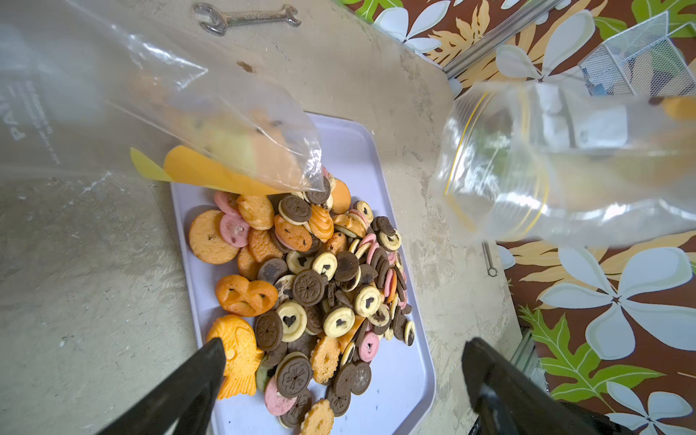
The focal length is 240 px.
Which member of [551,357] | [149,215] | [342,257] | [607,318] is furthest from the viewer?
[551,357]

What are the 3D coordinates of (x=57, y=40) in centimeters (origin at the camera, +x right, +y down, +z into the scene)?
(-11.9, -6.7, 10.0)

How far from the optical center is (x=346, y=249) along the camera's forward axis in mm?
273

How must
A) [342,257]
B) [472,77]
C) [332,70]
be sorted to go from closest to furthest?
[342,257], [332,70], [472,77]

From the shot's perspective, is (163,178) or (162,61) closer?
(162,61)

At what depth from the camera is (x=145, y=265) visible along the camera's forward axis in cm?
18.0

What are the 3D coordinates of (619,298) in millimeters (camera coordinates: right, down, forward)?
(601, 171, 534)

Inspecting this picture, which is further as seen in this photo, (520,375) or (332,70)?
(332,70)

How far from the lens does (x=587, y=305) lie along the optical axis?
57.6 cm

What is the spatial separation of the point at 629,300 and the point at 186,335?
0.81 metres

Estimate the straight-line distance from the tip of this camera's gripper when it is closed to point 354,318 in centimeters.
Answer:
13.9

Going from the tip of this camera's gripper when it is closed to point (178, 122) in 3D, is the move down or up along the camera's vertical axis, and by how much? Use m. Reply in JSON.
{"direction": "up", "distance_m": 0.098}

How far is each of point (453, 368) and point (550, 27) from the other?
0.76m

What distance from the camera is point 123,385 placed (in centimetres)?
15.9

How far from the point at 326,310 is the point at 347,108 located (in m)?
0.28

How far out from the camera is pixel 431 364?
1.141 ft

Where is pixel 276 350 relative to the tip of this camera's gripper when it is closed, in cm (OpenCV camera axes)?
(-5.9, 5.6, 11.0)

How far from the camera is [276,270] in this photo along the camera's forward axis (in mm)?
222

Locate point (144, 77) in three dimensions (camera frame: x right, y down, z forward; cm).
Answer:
(-9.6, -6.1, 11.6)

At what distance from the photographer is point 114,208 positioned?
0.18 m

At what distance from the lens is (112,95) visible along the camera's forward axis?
4.70 inches

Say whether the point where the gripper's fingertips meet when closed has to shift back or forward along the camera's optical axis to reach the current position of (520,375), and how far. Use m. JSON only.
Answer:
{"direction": "back", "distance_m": 0.021}

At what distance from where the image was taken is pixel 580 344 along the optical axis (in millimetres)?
588

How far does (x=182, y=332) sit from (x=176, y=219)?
8.1cm

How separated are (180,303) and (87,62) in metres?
0.15

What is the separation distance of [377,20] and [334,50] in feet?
0.73

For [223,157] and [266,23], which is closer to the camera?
[223,157]
